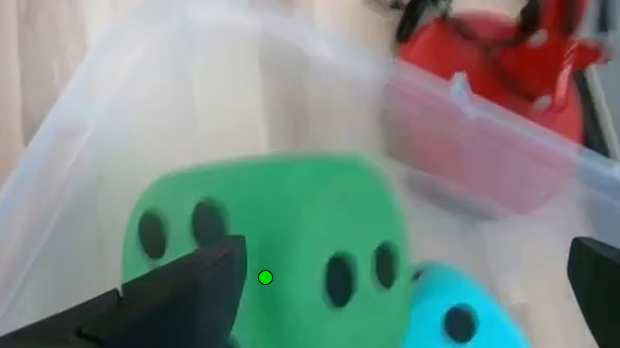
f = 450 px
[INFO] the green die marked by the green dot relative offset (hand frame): left by 39 millimeters, down by 13 millimeters, forward by 9 millimeters
